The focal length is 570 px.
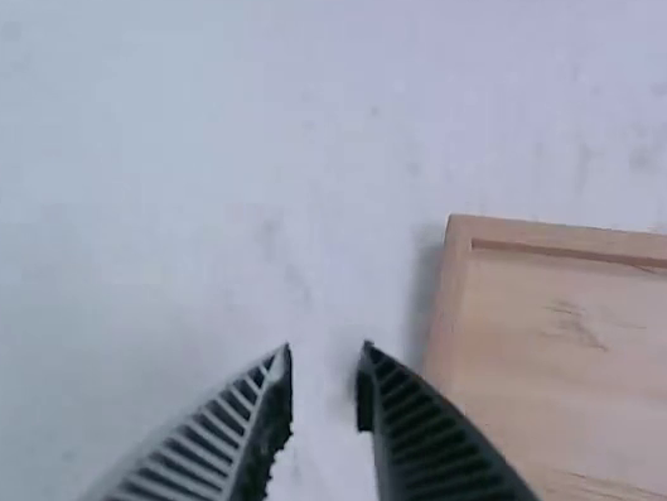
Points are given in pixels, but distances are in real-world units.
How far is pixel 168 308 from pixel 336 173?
89mm

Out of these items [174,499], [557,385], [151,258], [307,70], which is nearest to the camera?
[174,499]

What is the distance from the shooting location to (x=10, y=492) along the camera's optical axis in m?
0.207

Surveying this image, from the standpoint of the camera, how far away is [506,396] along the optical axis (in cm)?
19.6

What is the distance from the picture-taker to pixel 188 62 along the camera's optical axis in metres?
0.280

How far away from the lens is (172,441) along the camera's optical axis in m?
0.094

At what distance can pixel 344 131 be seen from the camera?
0.250 meters

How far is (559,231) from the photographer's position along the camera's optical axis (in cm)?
21.3

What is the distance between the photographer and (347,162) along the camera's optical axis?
9.59 inches

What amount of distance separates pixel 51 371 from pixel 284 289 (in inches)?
3.87

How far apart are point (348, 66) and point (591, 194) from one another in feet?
0.393

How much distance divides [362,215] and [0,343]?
15.8cm

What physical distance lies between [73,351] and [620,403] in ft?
0.665

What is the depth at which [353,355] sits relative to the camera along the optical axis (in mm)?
210

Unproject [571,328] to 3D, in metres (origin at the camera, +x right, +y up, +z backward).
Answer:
(0.084, -0.027, -0.201)

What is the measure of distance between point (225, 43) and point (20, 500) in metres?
0.216

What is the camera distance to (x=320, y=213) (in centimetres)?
23.5

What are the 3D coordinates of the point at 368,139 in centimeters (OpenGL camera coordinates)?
(1.5, 4.8, -24.7)

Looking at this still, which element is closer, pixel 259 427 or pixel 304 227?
pixel 259 427

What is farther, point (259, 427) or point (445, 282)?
point (445, 282)

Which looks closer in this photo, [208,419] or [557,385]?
[208,419]

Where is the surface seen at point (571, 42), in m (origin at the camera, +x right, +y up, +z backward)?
(0.103, 0.090, -0.252)

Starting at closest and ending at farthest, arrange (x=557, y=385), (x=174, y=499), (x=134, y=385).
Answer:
(x=174, y=499)
(x=557, y=385)
(x=134, y=385)
